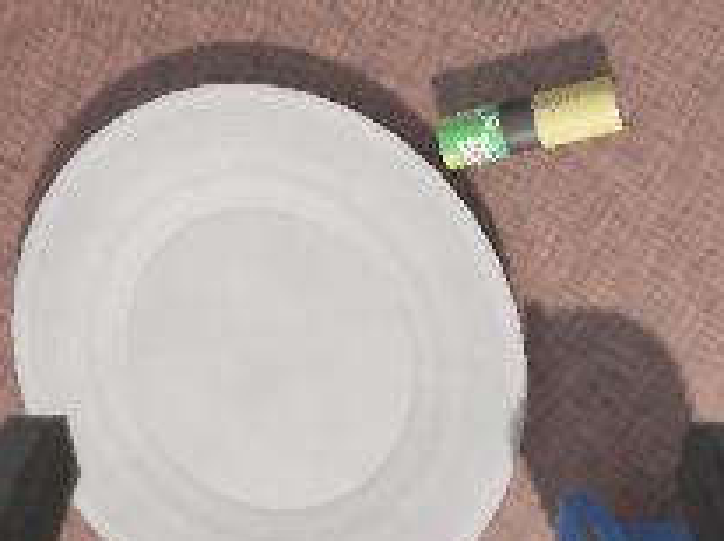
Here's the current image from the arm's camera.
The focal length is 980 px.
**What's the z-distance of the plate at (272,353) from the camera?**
~44.8 centimetres.

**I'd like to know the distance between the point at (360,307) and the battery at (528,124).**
~11.2 centimetres.

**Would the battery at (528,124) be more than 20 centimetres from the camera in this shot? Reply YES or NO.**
YES.

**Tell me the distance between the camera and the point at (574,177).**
~39.1 centimetres.

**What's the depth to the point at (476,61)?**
~39.6 centimetres.

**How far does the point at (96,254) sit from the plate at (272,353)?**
~9.4 centimetres.

